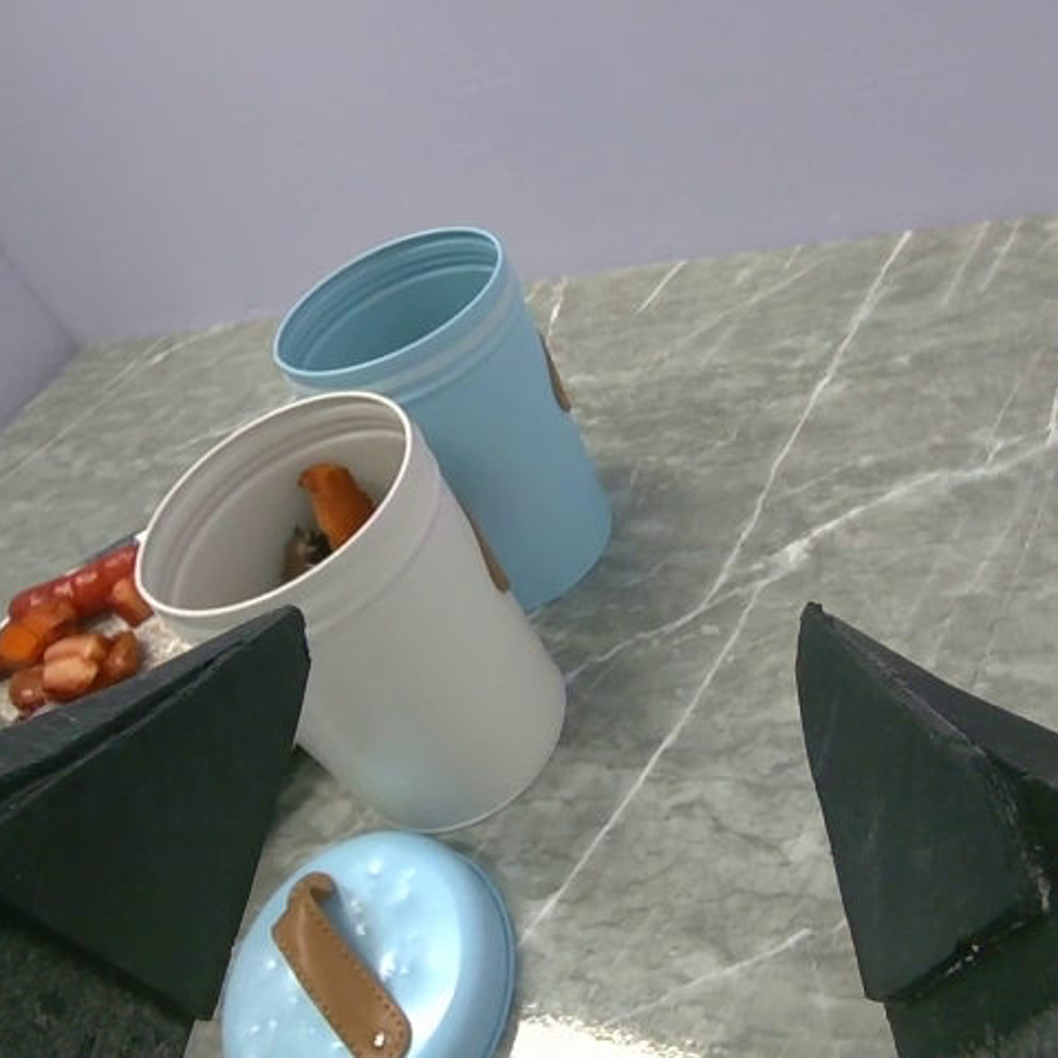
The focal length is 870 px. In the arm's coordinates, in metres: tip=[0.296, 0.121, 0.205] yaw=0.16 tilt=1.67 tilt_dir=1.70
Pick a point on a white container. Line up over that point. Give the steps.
White container: pixel (435, 695)
Where the gripper would land: (765, 996)
Error right in the picture ≈ -0.092 m
Error up in the picture ≈ 0.085 m
Picture right, in the arm's axes = (cos(yaw), sin(yaw)) = (cos(0.16), sin(0.16)) = (0.987, 0.159)
Picture up, in the arm's axes = (-sin(yaw), cos(yaw)) = (-0.159, 0.987)
Move = error right × picture right + error up × picture up = -0.092 × (0.987, 0.159) + 0.085 × (-0.159, 0.987) = (-0.104, 0.069) m
Goal = tip + move = (0.296, 0.121) + (-0.104, 0.069) = (0.192, 0.190) m
Distance to move = √((-0.104)² + 0.069²) = 0.125 m
Lined up already (within 0.02 m)? 0.125 ≥ 0.02, so no
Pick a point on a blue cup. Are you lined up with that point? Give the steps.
Blue cup: pixel (415, 292)
Where the gripper would land: (765, 996)
Error right in the picture ≈ -0.103 m
Error up in the picture ≈ 0.284 m
Picture right, in the arm's axes = (cos(yaw), sin(yaw)) = (cos(0.16), sin(0.16)) = (0.987, 0.159)
Picture up, in the arm's axes = (-sin(yaw), cos(yaw)) = (-0.159, 0.987)
Move = error right × picture right + error up × picture up = -0.103 × (0.987, 0.159) + 0.284 × (-0.159, 0.987) = (-0.147, 0.264) m
Goal = tip + move = (0.296, 0.121) + (-0.147, 0.264) = (0.149, 0.385) m
Distance to move = √((-0.147)² + 0.264²) = 0.302 m
Lined up (within 0.02 m)? 0.302 ≥ 0.02, so no
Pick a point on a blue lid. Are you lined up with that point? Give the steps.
Blue lid: pixel (415, 909)
Where the gripper would land: (765, 996)
Error right in the picture ≈ -0.117 m
Error up in the picture ≈ 0.031 m
Picture right, in the arm's axes = (cos(yaw), sin(yaw)) = (cos(0.16), sin(0.16)) = (0.987, 0.159)
Picture up, in the arm's axes = (-sin(yaw), cos(yaw)) = (-0.159, 0.987)
Move = error right × picture right + error up × picture up = -0.117 × (0.987, 0.159) + 0.031 × (-0.159, 0.987) = (-0.120, 0.012) m
Goal = tip + move = (0.296, 0.121) + (-0.120, 0.012) = (0.176, 0.133) m
Distance to move = √((-0.120)² + 0.012²) = 0.121 m
Lined up (within 0.02 m)? 0.121 ≥ 0.02, so no
